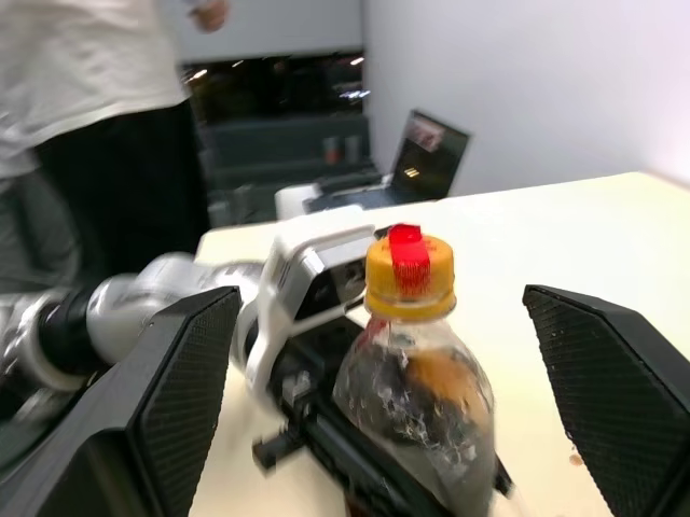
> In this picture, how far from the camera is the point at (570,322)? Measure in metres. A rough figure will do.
0.08
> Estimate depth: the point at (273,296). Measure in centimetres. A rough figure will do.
19
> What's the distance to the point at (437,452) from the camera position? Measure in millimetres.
142
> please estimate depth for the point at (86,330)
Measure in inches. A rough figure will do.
11
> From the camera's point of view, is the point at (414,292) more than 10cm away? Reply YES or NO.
YES.
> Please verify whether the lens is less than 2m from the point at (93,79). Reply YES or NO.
YES.
